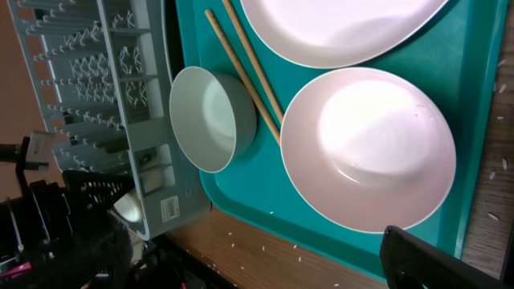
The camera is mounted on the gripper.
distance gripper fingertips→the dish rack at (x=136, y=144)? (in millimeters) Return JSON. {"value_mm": 263}
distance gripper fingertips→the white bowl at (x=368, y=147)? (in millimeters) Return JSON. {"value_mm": 158}
